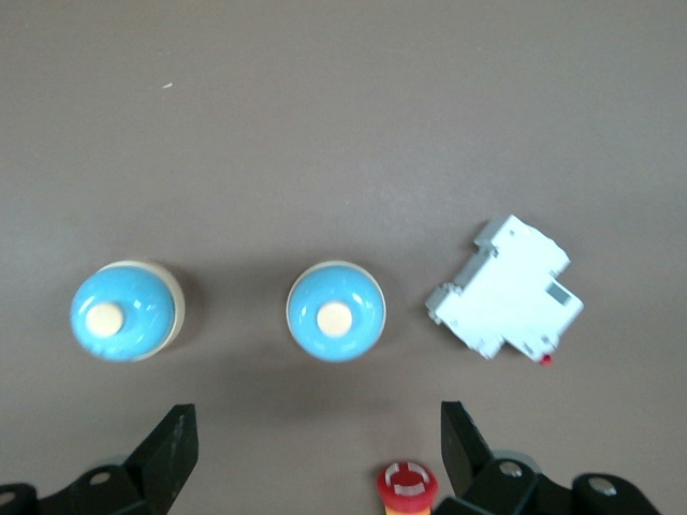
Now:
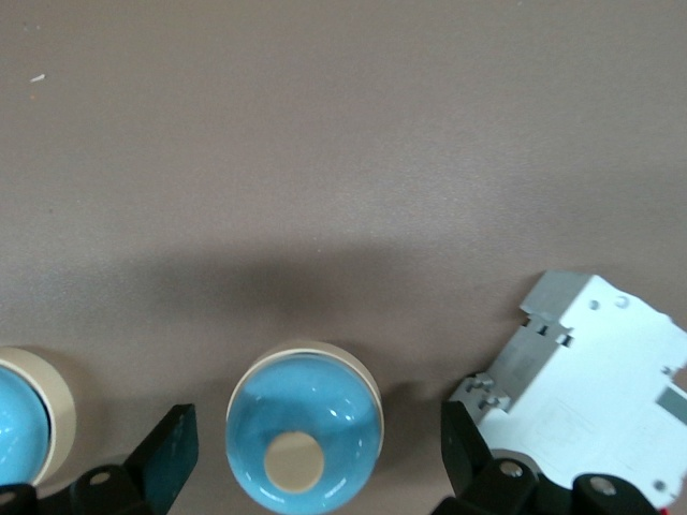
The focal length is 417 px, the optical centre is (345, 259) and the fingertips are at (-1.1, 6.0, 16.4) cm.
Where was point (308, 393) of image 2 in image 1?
[342, 284]
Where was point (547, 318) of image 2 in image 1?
[486, 243]
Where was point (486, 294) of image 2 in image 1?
[453, 233]
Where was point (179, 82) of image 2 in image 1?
[259, 90]
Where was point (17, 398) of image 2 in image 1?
[158, 288]
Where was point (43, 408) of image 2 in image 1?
[170, 296]
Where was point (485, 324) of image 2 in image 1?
[452, 252]
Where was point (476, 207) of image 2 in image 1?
[447, 177]
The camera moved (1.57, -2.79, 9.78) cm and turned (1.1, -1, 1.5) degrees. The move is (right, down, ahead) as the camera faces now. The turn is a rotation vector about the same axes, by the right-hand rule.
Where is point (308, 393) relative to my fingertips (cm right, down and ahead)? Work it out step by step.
In image 1: (342, 284)
Lens distortion: small
With the camera's turn undone = (342, 284) rotated by (-1.1, 1, -1.5) degrees = (350, 292)
Disparity in y = 292 − 393 = -101 px
Pixels from centre = 292 − 259 = 33 px
Depth = (focal length × move down − pixels from centre × move ahead) / disparity = (417 × (-2.79) − 33 × 9.78) / (-101) = (-1163.43 − 322.74) / (-101) = -1486.17 / (-101) = 14.7 cm
Right of the camera = (x − centre x) × depth / focal length = (308 − 345) × 14.7 / 417 = -1.3 cm
Down from the camera = (y − centre y) × depth / focal length = (393 − 259) × 14.7 / 417 = 4.7 cm
From the fingertips = (right, down, depth) − fingertips = (-1.3, 4.7, 14.7) − (-1.1, 6.0, 16.4) = (-0.2, -1.3, -1.7) cm
Would the fingertips close on that exact spot? maybe
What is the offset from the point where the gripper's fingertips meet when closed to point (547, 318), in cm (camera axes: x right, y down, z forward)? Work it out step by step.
In image 1: (486, 243)
Lens distortion: small
With the camera's turn undone = (486, 243) rotated by (-1.1, 1, -1.5) degrees = (494, 247)
Disparity in y = 247 − 318 = -71 px
Pixels from centre = 247 − 259 = -12 px
Depth = (focal length × move down − pixels from centre × move ahead) / disparity = (417 × (-2.79) − (-12) × 9.78) / (-71) = (-1163.43 − (-117.36)) / (-71) = -1046.07 / (-71) = 14.7 cm
Right of the camera = (x − centre x) × depth / focal length = (547 − 345) × 14.7 / 417 = 7.1 cm
Down from the camera = (y − centre y) × depth / focal length = (318 − 259) × 14.7 / 417 = 2.1 cm
From the fingertips = (right, down, depth) − fingertips = (7.1, 2.1, 14.7) − (-1.1, 6.0, 16.4) = (8.2, -3.9, -1.7) cm
Would the fingertips close on that exact spot? no
